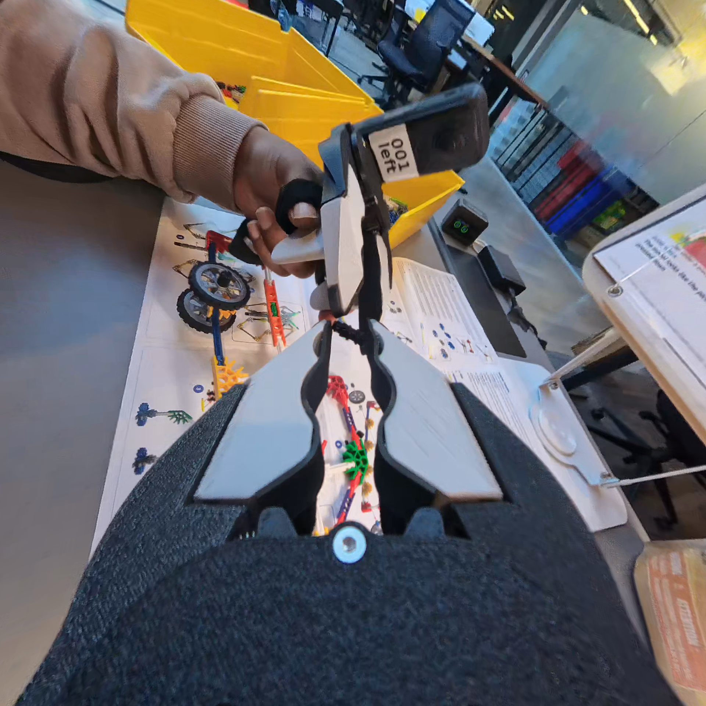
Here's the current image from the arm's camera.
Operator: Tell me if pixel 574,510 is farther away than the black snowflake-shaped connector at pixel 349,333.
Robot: nope
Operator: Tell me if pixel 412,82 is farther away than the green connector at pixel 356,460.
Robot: yep
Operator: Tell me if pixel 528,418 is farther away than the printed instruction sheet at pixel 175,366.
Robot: yep
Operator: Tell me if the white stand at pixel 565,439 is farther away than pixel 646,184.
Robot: nope
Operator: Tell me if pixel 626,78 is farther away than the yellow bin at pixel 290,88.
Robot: yep
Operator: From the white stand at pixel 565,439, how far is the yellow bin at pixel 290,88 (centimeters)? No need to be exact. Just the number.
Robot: 57
